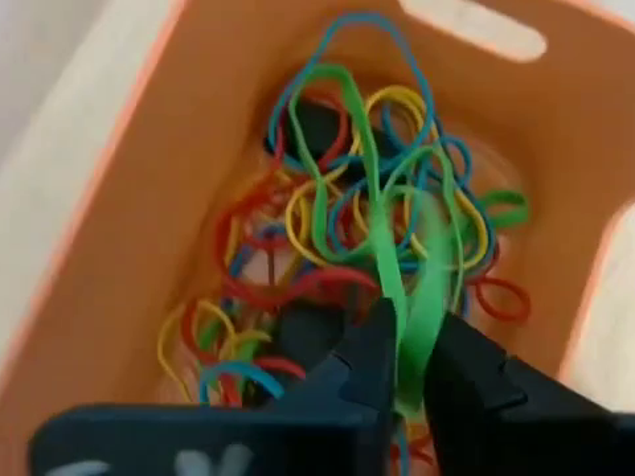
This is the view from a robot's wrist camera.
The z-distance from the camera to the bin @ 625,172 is 128mm.
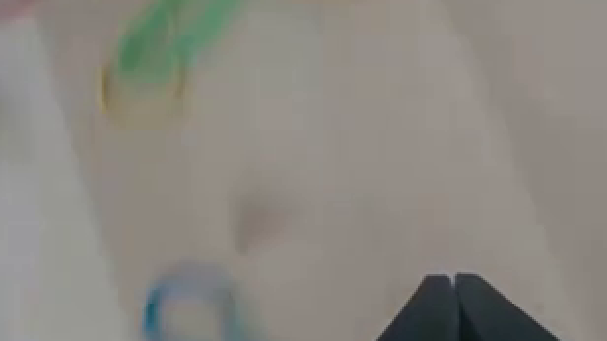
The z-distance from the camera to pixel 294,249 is 213mm.
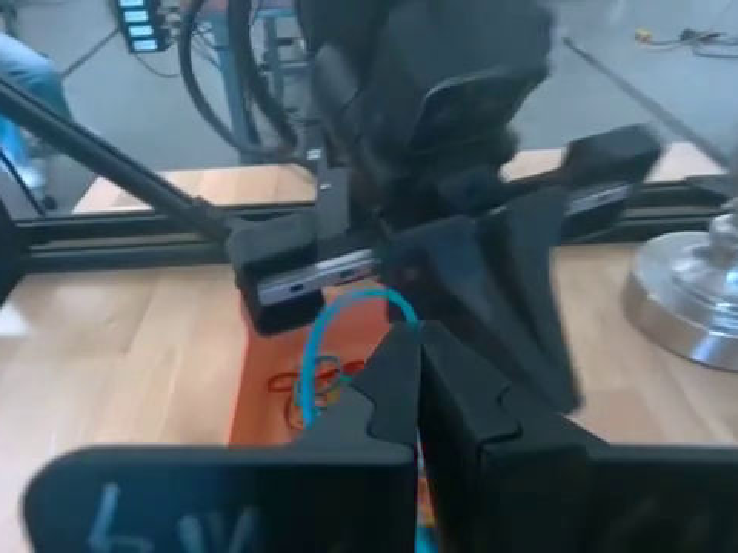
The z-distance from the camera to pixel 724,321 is 352mm.
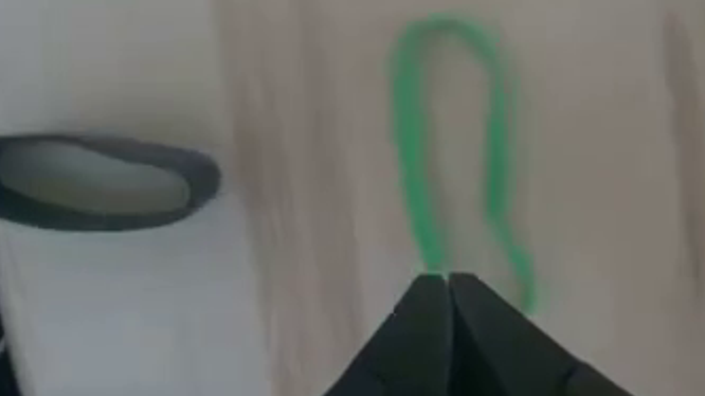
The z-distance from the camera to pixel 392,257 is 168mm.
